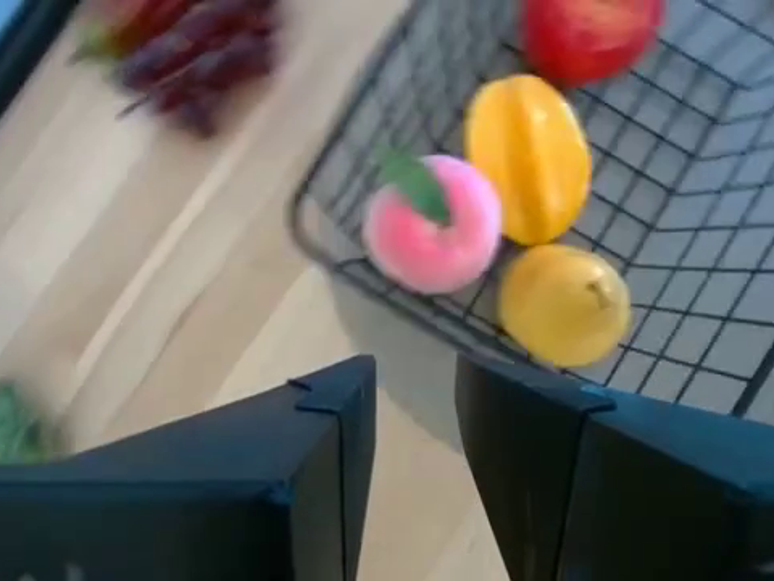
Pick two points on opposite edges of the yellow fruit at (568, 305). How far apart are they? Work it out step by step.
Real size ≈ 7.3 cm
Opposite edges: (497, 305), (629, 305)
Apparent size = 629 - 497 = 132 px
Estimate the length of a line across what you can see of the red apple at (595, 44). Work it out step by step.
Real size ≈ 7.2 cm
Opposite edges: (523, 44), (652, 44)
Apparent size = 652 - 523 = 129 px
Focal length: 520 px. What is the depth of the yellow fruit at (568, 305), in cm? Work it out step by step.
Depth = focal length · real size / apparent size = 520 · 7.3 / 132 = 28.8 cm
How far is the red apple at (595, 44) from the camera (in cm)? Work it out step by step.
Depth = focal length · real size / apparent size = 520 · 7.2 / 129 = 29.0 cm
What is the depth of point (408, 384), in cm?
35.7
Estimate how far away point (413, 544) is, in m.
0.350
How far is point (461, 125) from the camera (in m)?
0.363
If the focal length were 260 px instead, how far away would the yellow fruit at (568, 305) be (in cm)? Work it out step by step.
Depth = focal length · real size / apparent size = 260 · 7.3 / 132 = 14.4 cm
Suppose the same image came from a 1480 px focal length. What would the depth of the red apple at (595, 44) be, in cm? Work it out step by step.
Depth = focal length · real size / apparent size = 1480 · 7.2 / 129 = 82.6 cm
